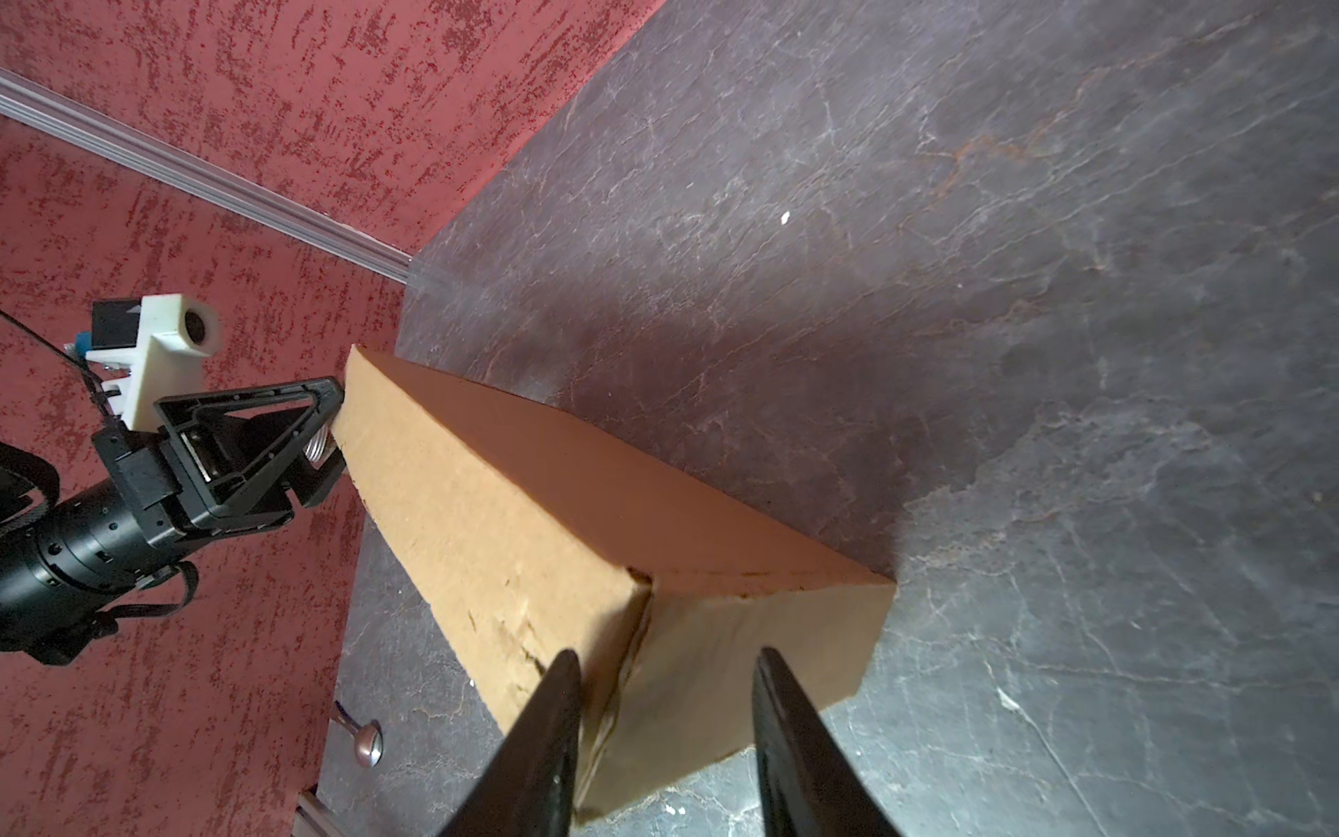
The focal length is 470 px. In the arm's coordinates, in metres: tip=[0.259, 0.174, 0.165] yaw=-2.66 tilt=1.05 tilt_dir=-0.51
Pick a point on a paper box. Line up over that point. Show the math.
Paper box: pixel (560, 545)
Where the gripper would land: (656, 674)
Gap right in the image ≈ -0.021 m
Gap up in the image ≈ 0.025 m
Image right, in the arm's axes = (cos(yaw), sin(yaw)) = (cos(-2.66), sin(-2.66)) = (-0.886, -0.463)
Image up, in the arm's axes = (-sin(yaw), cos(yaw)) = (0.463, -0.886)
Move = gap right · image right + gap up · image up = -0.021 · (-0.886, -0.463) + 0.025 · (0.463, -0.886) = (0.030, -0.012) m
Target = tip + move = (0.259, 0.174) + (0.030, -0.012) = (0.289, 0.162) m
Length of the move = √(0.030² + (-0.012)²) = 0.032 m
Lined up before the move (within 0.02 m)? 0.032 ≥ 0.02, so no
